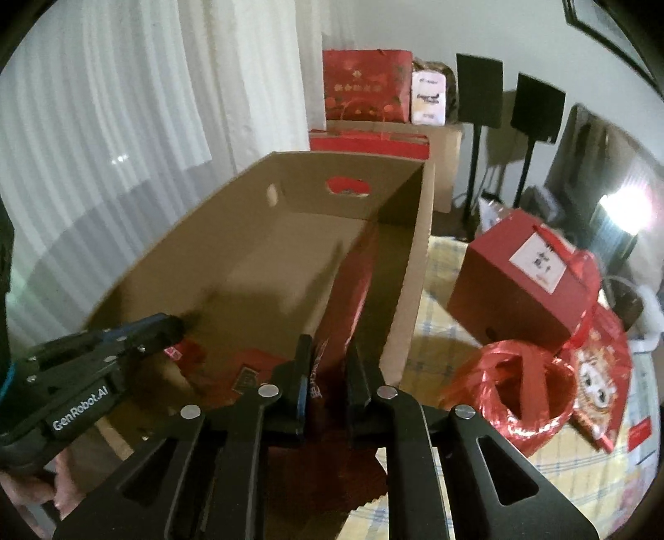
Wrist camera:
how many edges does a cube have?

12 edges

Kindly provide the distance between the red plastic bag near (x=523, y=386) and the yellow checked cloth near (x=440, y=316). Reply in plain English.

The distance is about 14.3 centimetres.

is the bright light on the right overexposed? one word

yes

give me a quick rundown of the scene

A black gripper is holding a red packet over an open cardboard box that has a few other red items inside. To the right, a red gift box and shiny red bags sit on a checked tablecloth. Behind are a white curtain, more red packaging and two black panels on stands, with a bright light at the right.

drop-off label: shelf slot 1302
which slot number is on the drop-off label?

slot 1302

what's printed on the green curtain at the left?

curtain is white, no print visible

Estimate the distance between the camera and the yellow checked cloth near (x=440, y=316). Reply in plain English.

Estimated at 25.5 centimetres.

